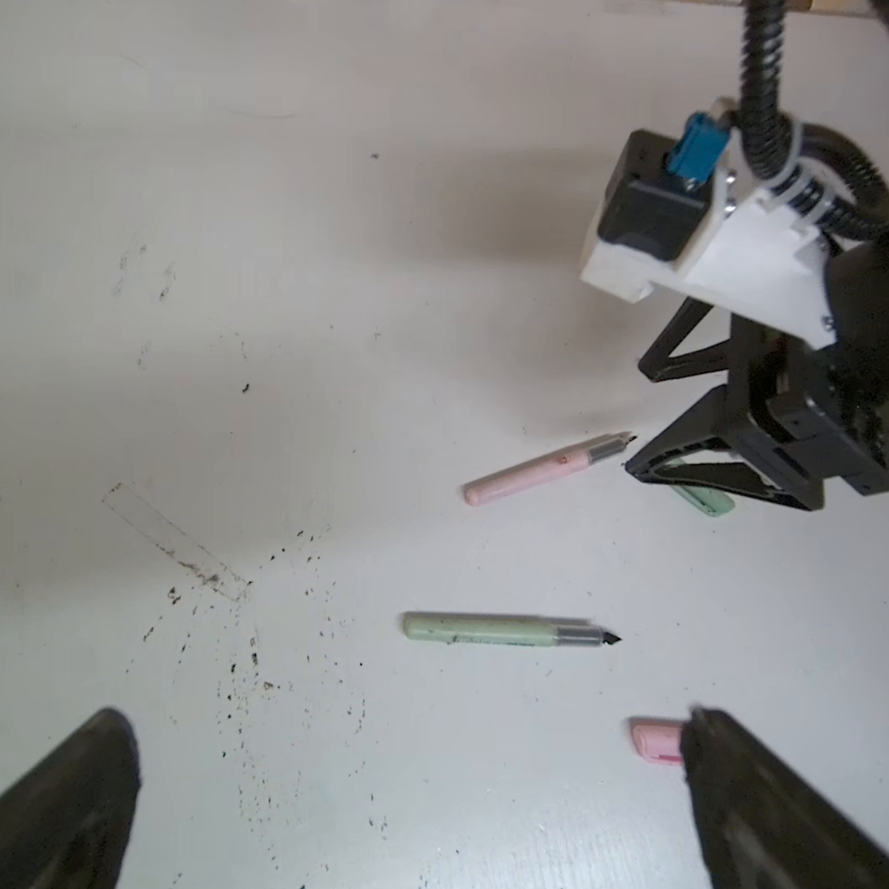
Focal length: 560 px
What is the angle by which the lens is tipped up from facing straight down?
24 degrees
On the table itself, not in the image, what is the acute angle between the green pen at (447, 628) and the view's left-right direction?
0 degrees
